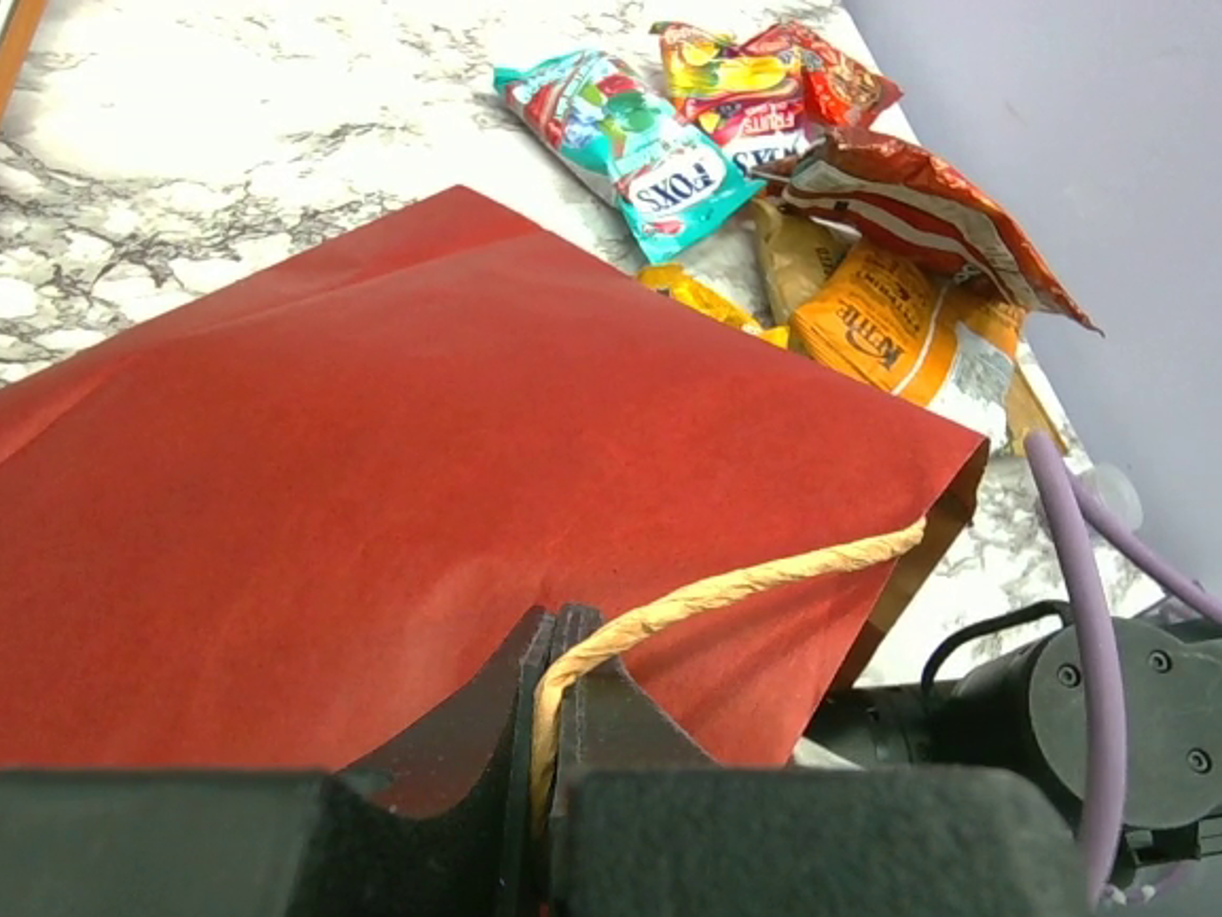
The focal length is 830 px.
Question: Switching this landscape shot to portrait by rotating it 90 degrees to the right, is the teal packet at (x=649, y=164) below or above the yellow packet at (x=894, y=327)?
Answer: above

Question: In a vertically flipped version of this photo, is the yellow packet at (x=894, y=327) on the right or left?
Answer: right

